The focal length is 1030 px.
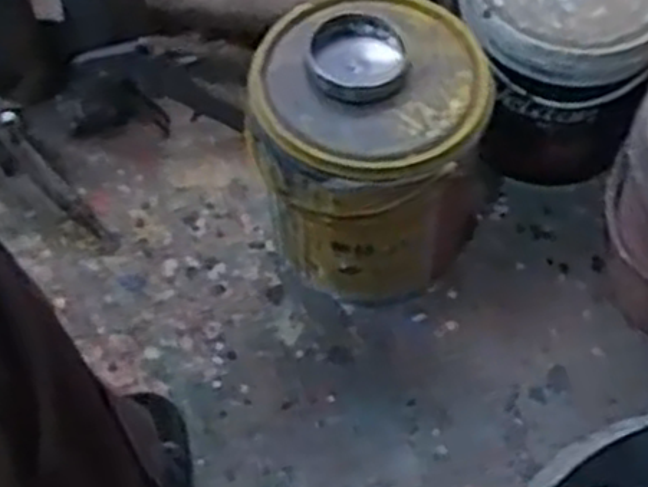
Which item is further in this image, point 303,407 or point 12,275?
point 303,407

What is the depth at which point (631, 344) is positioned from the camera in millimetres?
878

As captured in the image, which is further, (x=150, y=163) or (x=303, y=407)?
(x=150, y=163)

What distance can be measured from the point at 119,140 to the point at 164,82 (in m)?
0.079

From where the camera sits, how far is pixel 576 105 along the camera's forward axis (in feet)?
2.819

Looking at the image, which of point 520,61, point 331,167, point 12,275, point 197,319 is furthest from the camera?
point 197,319

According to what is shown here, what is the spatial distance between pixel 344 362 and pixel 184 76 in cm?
30.9

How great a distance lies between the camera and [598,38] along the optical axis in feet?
2.662

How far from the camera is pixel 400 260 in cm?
85.4

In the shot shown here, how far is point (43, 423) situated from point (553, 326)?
0.466m

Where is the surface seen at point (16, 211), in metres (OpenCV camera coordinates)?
(-0.285, -0.030, 0.974)

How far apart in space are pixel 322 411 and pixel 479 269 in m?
0.193

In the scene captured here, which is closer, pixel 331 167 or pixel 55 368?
pixel 55 368

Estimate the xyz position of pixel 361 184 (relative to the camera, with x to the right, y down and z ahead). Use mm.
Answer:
(28, -43, 753)

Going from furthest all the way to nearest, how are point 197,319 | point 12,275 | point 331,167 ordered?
point 197,319, point 331,167, point 12,275

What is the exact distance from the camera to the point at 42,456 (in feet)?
1.913

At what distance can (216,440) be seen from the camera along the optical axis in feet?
2.825

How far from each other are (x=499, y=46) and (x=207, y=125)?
12.58 inches

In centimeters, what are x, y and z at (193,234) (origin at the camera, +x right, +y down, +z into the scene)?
(-12.1, -0.8, 96.9)

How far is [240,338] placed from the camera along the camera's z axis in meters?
0.909

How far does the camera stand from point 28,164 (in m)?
0.952

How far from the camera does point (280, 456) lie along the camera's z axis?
863 mm

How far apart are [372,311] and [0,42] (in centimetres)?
44.2
